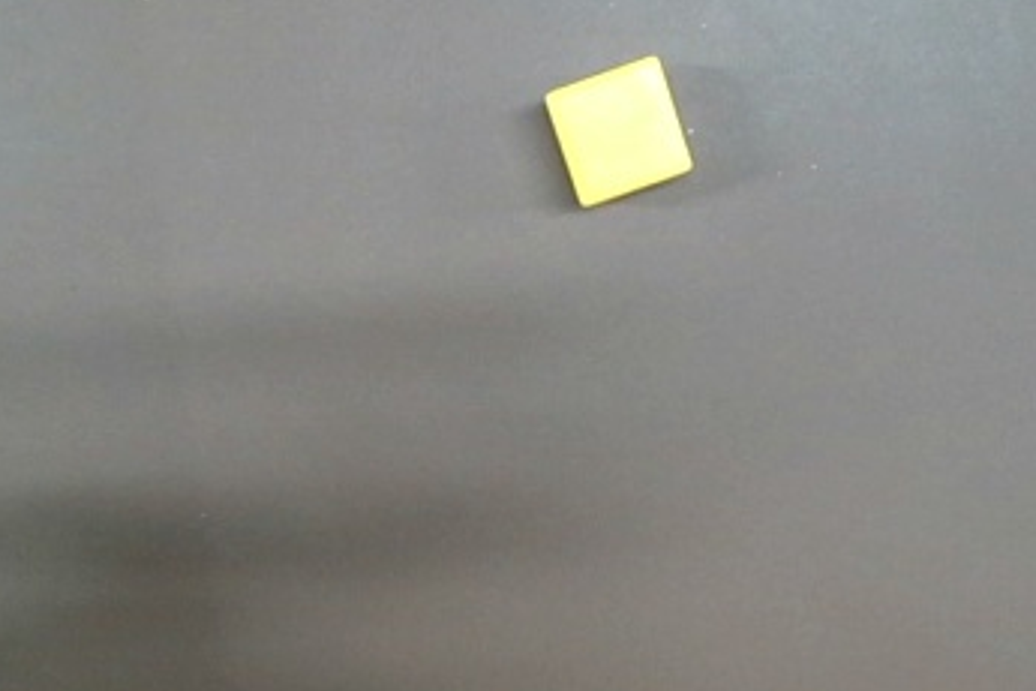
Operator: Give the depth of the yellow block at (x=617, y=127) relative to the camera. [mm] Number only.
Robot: 491
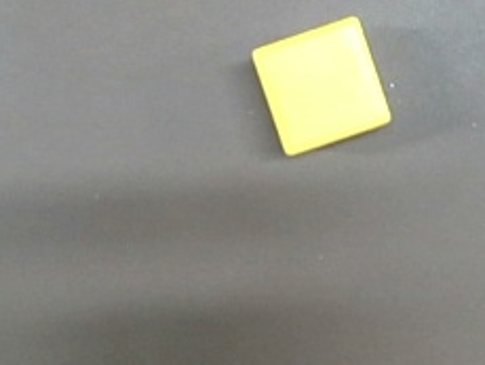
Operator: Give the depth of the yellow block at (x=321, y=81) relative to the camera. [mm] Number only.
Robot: 367
